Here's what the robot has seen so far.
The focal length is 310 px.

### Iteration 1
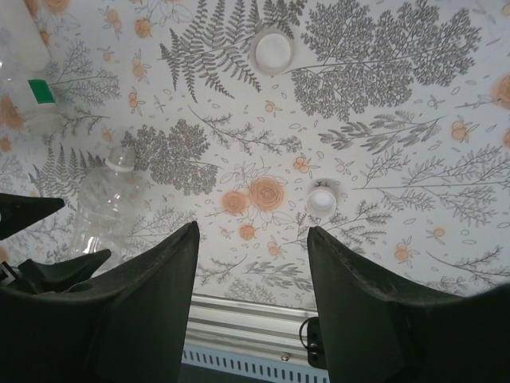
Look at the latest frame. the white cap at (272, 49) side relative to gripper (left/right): right

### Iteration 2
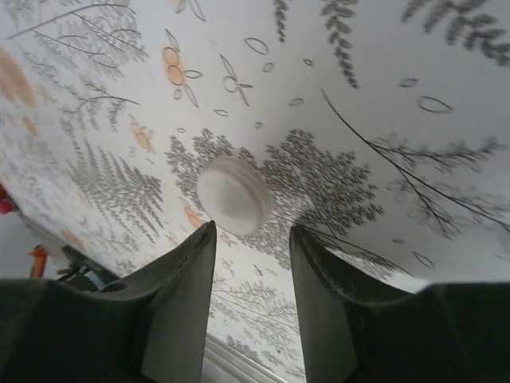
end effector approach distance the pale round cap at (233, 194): 14 millimetres
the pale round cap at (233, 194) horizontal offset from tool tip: left by 9 millimetres
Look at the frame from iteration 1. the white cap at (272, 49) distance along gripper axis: 215 millimetres
